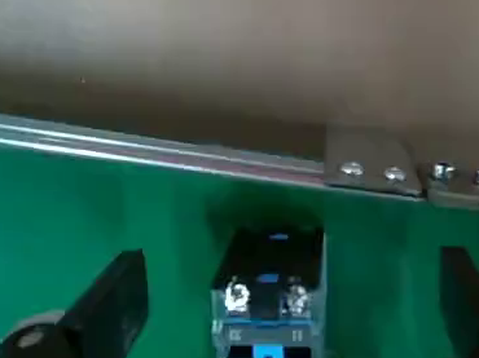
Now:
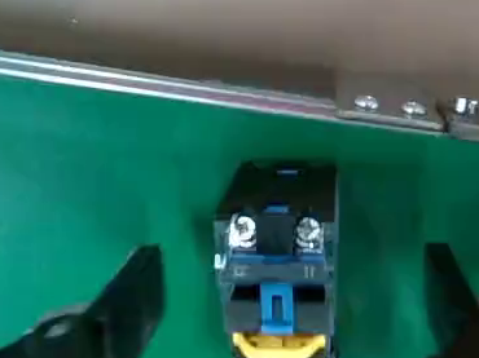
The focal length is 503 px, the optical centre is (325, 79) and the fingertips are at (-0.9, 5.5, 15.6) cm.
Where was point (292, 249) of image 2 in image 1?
[282, 313]
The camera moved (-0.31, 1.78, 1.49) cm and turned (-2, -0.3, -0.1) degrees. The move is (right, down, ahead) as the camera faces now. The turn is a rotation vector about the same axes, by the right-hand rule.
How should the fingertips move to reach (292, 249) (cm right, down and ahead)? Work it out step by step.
In image 1: (282, 313)
Lens distortion: small
With the camera's turn undone = (282, 313) rotated by (2, 0.3, 0.1) degrees = (285, 292)
Parallax in y = 292 - 249 = 43 px
Pixels from centre = 292 - 79 = 213 px
Depth = (focal length * move down - pixels from centre * move ahead) / parallax = (503 * 1.78 - 213 * 1.49) / 43 = (895.34 - 317.37) / 43 = 577.97 / 43 = 13.4 cm
Right of the camera = (x - centre x) * depth / focal length = (292 - 325) * 13.4 / 503 = -0.9 cm
Down from the camera = (y - centre y) * depth / focal length = (249 - 79) * 13.4 / 503 = 4.5 cm
Offset = (right, down, depth) - fingertips = (-0.9, 4.5, 13.4) - (-0.9, 5.5, 15.6) = (0.0, -1.0, -2.2) cm
If I closed now, would that point be between the fingertips? maybe
